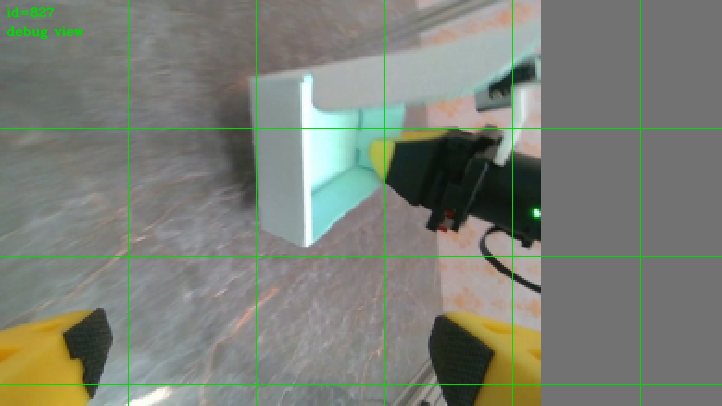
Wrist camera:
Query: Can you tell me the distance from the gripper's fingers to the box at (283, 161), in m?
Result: 0.118 m
